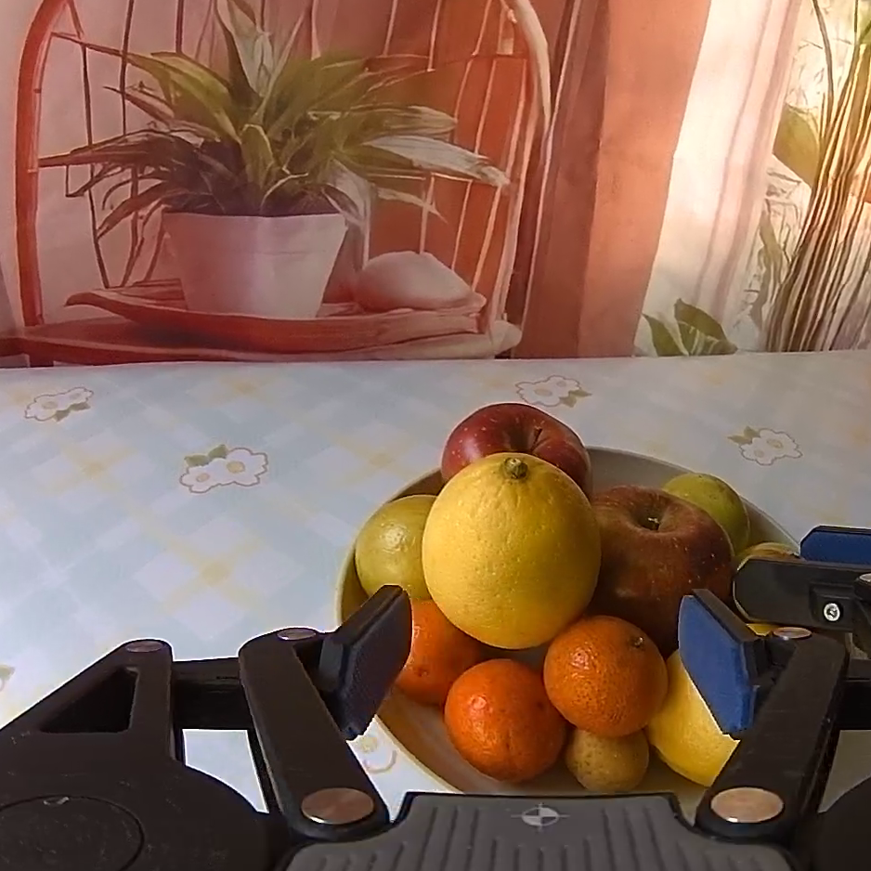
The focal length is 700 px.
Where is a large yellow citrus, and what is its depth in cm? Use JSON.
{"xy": [511, 544], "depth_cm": 19.2}
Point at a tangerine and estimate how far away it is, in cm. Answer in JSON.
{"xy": [604, 669], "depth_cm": 19.1}
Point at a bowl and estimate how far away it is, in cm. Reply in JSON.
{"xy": [413, 724], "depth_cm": 20.7}
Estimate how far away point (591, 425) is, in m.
0.403
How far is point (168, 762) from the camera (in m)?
0.061
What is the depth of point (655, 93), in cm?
48.5
